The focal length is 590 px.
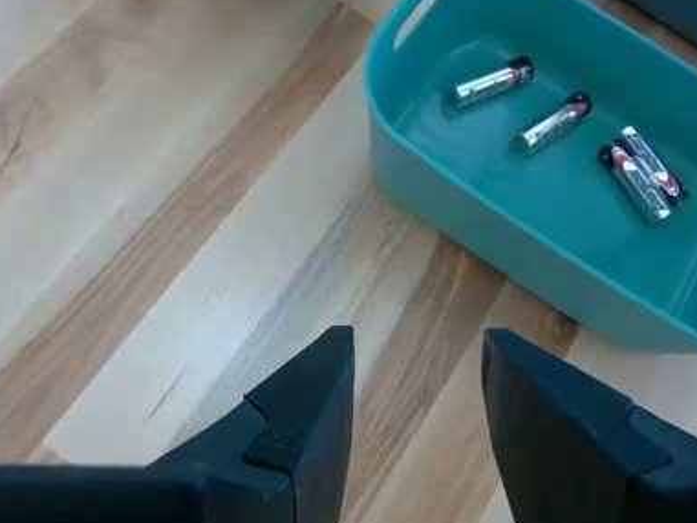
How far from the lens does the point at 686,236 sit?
0.997 feet

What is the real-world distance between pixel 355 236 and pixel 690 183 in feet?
0.61

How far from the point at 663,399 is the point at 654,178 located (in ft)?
0.37

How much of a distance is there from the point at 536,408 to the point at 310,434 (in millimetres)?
32

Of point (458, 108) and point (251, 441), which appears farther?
point (458, 108)

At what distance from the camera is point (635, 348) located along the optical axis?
10.44 inches

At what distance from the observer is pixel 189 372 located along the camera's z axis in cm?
26.4

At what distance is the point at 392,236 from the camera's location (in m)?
0.29

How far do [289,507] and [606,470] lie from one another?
0.03 m

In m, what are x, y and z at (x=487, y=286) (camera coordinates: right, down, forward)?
(0.068, 0.012, 0.288)

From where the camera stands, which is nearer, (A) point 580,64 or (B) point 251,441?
(B) point 251,441

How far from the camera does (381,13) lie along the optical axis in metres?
0.33

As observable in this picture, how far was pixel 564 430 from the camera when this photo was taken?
7.1 cm

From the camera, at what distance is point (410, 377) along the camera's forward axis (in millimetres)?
272

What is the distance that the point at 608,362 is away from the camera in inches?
11.07

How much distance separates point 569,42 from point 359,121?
0.384 feet

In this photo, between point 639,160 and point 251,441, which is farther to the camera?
point 639,160

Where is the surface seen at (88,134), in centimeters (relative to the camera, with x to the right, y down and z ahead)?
(-12.7, -6.2, 29.4)

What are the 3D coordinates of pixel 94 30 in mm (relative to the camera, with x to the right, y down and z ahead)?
(-132, -121, 311)

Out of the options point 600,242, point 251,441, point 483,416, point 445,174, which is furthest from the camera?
point 600,242

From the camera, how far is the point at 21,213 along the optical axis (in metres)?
0.28

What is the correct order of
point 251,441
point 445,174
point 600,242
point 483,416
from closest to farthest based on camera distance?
1. point 251,441
2. point 445,174
3. point 483,416
4. point 600,242

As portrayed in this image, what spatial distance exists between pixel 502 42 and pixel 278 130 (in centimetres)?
13.3
